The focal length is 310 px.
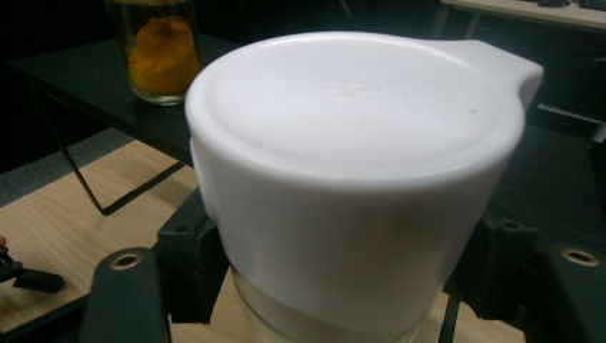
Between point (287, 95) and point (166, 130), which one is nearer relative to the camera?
point (287, 95)

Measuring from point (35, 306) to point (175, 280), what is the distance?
36.0 centimetres

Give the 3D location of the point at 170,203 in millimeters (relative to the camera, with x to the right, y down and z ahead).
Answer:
(-183, 45, 432)

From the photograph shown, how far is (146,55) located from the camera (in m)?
0.210

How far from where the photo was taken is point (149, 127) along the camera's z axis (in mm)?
207

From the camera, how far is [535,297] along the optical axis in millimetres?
65

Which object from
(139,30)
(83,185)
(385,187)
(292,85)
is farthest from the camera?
(83,185)

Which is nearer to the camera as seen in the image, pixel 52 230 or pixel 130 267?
pixel 130 267

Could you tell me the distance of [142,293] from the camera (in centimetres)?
5.5

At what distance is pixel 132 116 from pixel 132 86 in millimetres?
28

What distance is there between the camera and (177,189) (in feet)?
1.492

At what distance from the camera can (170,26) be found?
20.6 centimetres

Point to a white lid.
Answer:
(358, 150)

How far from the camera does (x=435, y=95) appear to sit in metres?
0.063

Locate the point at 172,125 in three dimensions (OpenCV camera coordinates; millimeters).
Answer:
(-89, -32, 213)

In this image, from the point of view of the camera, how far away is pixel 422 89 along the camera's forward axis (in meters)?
0.065

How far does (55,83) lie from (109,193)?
234 millimetres
